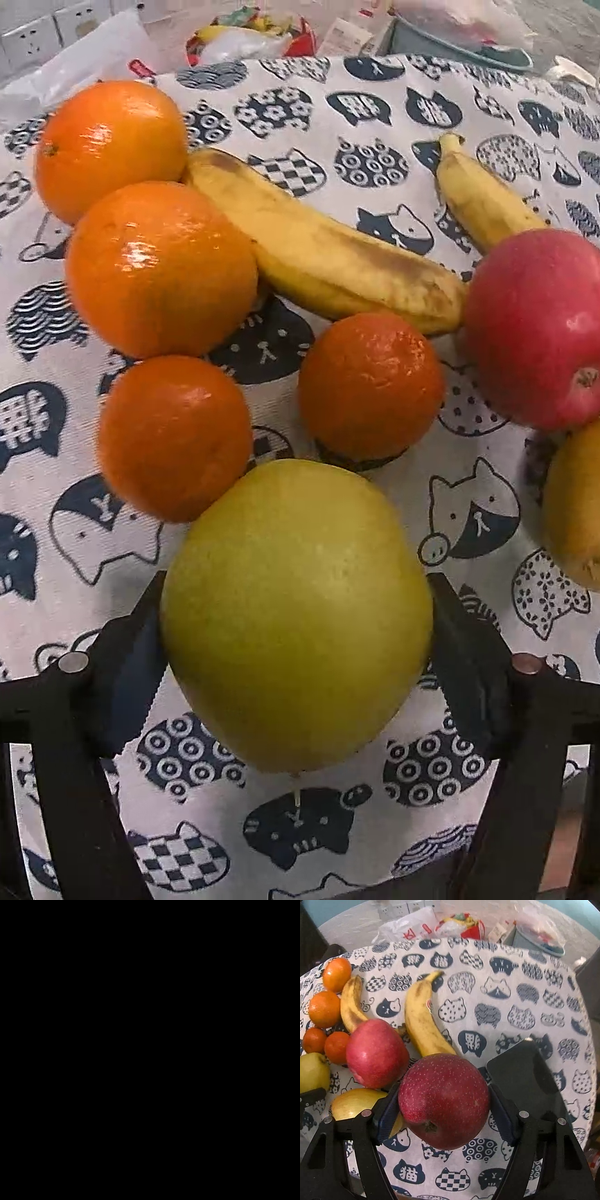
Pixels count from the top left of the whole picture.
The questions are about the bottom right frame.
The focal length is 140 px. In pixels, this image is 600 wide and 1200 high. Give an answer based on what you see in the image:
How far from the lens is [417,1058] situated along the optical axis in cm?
17.7

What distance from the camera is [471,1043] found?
0.18 m

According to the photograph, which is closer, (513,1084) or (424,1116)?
(424,1116)

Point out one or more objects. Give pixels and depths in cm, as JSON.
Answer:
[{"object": "dark phone", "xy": [525, 1075], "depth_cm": 15.5}, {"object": "yellow pear", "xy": [356, 1103], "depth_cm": 10.5}, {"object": "lighter red apple", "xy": [375, 1052], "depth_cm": 11.2}, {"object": "dark red apple", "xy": [443, 1101], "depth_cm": 7.9}]

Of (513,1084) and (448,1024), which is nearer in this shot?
(513,1084)

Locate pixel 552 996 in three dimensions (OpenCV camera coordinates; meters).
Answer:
(0.169, -0.087, 0.179)

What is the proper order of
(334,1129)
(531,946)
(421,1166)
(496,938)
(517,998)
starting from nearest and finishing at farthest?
(334,1129) → (421,1166) → (517,998) → (531,946) → (496,938)

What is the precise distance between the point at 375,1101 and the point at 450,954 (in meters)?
0.23

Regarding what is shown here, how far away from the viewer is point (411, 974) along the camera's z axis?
0.20 meters

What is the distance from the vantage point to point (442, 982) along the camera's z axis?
0.651ft

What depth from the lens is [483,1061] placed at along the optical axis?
17.3 cm

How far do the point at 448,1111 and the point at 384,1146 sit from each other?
12.8cm

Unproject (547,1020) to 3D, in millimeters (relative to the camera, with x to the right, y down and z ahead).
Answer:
(146, -44, 172)

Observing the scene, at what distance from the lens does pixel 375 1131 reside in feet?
0.20

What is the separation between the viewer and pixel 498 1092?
0.10m

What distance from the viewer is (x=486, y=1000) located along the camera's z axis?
18.8cm

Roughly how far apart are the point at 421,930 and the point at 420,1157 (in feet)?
2.48
